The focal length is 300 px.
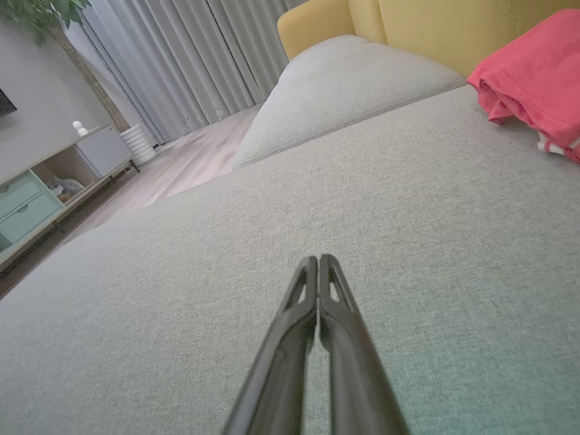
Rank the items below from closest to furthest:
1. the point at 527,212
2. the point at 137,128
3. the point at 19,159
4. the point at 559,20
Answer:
the point at 527,212 < the point at 559,20 < the point at 19,159 < the point at 137,128

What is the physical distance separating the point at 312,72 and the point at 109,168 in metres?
2.320

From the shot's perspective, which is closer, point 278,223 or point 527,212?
point 527,212

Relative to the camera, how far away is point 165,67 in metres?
3.609

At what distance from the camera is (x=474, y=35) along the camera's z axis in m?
0.555

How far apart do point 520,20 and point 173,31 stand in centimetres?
377.0

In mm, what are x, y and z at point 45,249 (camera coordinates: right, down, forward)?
(-1668, 220, 2120)

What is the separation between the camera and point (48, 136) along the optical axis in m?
2.641

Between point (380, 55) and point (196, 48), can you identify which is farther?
point (196, 48)

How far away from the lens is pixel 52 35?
2908mm

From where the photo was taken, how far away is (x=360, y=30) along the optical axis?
2.049m

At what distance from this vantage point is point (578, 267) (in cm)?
13.5

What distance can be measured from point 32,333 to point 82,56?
3.688 metres

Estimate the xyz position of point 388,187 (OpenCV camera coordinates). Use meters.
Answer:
(0.082, -0.025, 0.244)

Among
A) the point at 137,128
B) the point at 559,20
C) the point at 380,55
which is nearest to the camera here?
the point at 559,20

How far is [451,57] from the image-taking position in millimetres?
686

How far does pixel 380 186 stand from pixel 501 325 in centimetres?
14.5

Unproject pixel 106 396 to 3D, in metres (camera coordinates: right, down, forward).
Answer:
(-0.129, 0.125, 0.205)

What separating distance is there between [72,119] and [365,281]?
11.639 feet

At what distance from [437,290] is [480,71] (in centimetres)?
24.3

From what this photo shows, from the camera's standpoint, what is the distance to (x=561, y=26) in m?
0.225

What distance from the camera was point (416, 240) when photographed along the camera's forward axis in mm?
189

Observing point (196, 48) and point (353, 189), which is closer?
point (353, 189)
